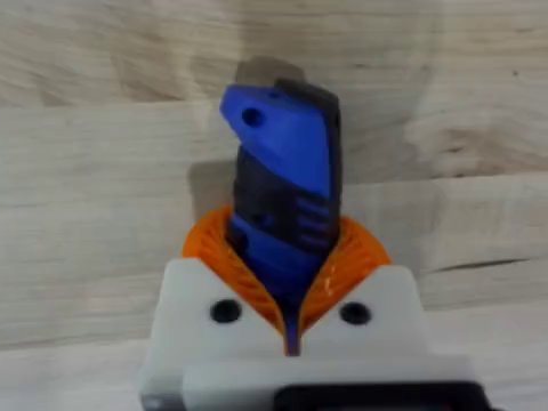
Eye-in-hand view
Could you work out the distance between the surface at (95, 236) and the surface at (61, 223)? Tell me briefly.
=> Roughly 1.7 cm in a straight line.
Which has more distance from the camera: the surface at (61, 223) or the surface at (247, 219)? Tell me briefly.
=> The surface at (61, 223).
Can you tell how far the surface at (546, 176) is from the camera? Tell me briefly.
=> 22.1 cm.
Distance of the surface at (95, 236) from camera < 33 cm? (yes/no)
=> Yes.
